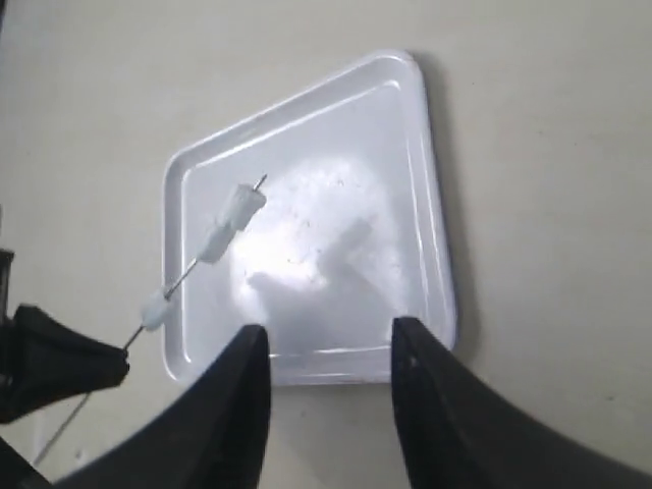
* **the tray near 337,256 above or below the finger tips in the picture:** Above
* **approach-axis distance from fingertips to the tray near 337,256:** 0.199 meters
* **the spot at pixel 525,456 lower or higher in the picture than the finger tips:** Lower
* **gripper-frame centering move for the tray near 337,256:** Right by 0.009 meters, down by 0.061 meters
